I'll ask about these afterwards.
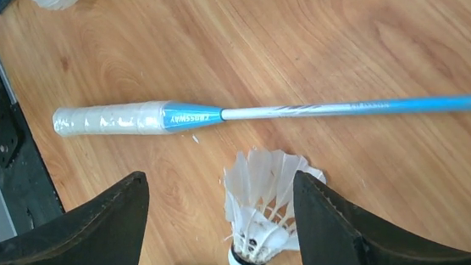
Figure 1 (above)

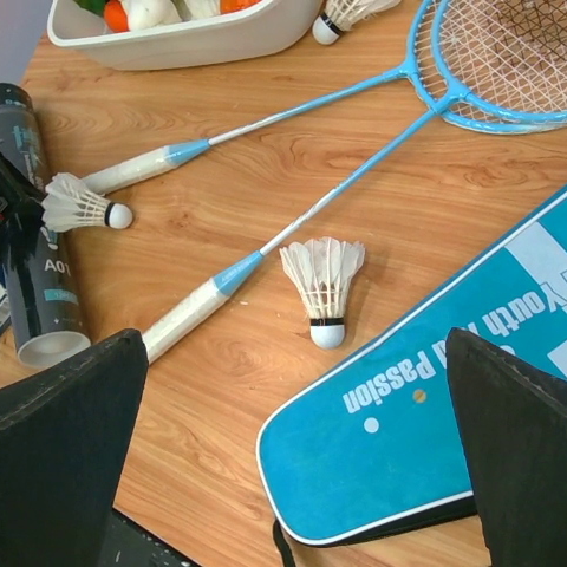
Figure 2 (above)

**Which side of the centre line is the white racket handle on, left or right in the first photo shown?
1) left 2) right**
1)

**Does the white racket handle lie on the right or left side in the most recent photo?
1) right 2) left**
2)

